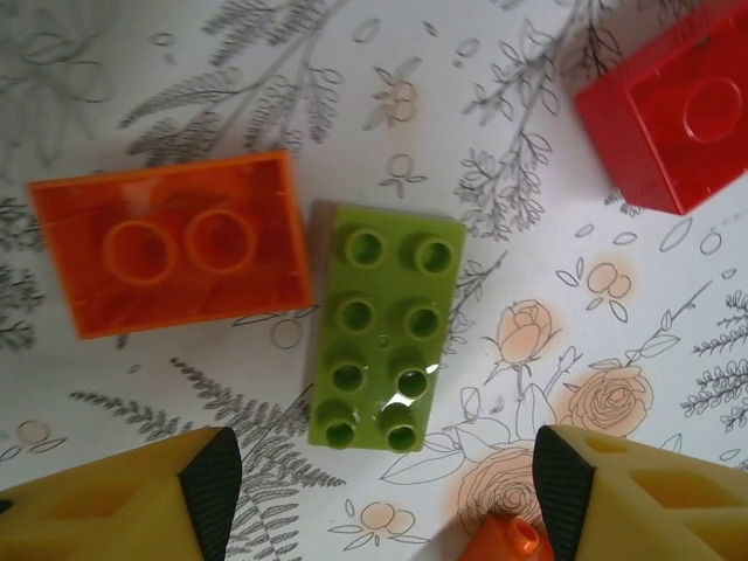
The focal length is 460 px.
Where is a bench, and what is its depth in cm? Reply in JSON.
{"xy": [549, 234], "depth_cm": 12.0}
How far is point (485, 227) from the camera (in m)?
0.12
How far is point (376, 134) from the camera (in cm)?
10.8
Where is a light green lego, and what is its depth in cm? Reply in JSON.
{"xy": [380, 339], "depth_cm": 11.2}
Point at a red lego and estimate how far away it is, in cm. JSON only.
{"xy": [672, 111], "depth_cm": 9.1}
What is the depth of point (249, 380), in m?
0.12
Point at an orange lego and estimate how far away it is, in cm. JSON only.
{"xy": [175, 240], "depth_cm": 9.0}
